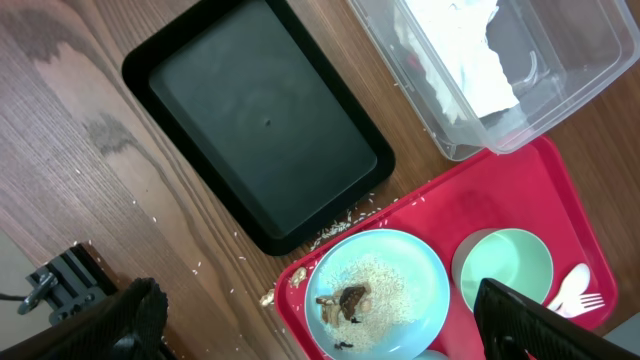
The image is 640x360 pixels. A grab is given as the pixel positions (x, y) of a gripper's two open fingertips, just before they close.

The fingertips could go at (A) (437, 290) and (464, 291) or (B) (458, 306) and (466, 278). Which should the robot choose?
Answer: B

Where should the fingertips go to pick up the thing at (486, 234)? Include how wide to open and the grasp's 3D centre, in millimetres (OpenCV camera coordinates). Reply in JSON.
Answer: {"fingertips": [[438, 256], [473, 256]], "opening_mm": 48, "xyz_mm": [177, 99, 423]}

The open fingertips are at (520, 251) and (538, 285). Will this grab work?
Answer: No

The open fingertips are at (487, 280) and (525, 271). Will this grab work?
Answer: No

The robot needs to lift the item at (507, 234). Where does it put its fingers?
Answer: [[502, 254], [544, 232]]

